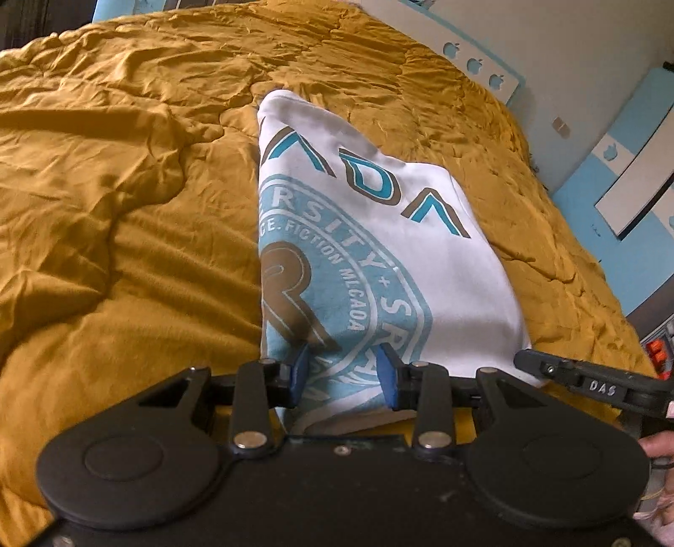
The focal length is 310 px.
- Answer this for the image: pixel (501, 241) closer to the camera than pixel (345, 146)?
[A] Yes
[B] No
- [B]
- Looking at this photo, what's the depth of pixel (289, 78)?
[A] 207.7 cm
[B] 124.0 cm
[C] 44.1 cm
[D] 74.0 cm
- [C]
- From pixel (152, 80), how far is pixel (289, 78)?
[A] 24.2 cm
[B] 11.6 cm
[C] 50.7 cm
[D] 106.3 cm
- [A]
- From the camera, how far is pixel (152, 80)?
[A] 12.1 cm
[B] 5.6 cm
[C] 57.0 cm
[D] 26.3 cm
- [D]
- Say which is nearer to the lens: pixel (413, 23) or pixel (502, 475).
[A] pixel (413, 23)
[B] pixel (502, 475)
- [B]
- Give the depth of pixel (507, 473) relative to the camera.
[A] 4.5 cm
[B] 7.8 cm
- [A]
